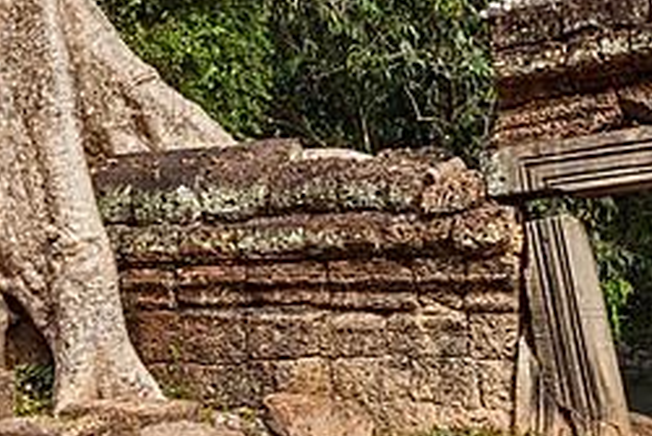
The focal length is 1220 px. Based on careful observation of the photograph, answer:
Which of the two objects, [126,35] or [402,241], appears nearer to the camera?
[402,241]

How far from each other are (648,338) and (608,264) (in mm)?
3358

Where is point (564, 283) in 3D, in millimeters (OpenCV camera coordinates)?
(1187, 323, 6175)

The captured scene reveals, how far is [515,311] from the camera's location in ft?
20.1

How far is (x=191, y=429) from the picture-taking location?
5.45 meters

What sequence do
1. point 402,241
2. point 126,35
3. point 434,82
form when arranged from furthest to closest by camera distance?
point 434,82 → point 126,35 → point 402,241

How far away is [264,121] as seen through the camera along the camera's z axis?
1154cm

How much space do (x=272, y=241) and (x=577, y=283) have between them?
1.55 metres

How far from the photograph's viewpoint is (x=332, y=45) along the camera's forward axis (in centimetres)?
1191

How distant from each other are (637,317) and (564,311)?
27.6 feet

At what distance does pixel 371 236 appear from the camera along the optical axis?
617 centimetres

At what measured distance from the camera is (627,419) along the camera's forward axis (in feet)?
20.7

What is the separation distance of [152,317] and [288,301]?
2.60ft

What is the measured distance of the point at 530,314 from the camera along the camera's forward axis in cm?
622

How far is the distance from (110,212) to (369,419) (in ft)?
6.09

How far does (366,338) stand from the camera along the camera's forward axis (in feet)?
20.5

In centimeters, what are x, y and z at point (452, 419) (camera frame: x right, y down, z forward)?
(62, 99, 611)

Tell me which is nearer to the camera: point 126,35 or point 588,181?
point 588,181

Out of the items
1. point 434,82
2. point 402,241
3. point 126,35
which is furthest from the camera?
point 434,82

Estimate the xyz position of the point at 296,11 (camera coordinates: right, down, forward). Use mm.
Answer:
(-290, -1978, 11616)

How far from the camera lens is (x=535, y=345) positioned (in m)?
6.20

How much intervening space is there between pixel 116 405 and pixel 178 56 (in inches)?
163

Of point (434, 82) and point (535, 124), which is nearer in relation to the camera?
point (535, 124)
